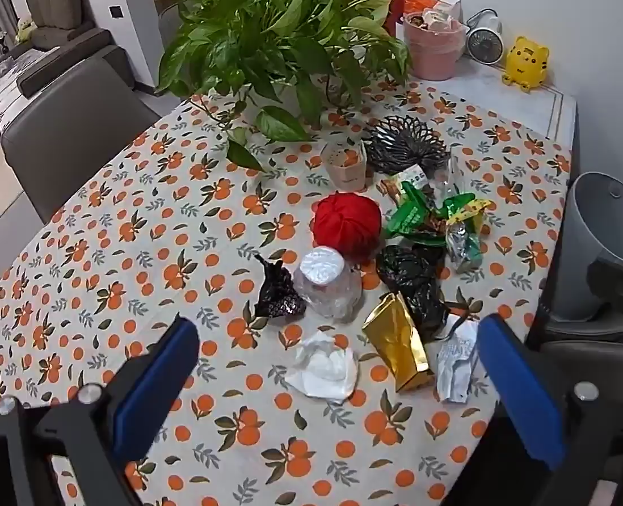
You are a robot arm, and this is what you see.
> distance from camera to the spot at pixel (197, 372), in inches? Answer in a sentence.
The camera is separated from the spot at pixel (197, 372) by 15.7 in.
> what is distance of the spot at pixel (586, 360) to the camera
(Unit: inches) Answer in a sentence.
The spot at pixel (586, 360) lies at roughly 19.8 in from the camera.
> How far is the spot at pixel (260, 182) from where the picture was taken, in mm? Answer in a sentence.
In this image, the depth of the spot at pixel (260, 182) is roughly 553 mm.
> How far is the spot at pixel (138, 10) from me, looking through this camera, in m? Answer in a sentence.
The depth of the spot at pixel (138, 10) is 1.617 m.
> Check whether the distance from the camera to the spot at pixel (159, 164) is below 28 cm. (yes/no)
no
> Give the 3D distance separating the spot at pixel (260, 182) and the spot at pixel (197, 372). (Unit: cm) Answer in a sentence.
From the spot at pixel (260, 182) to the spot at pixel (197, 372) it is 31.0 cm.
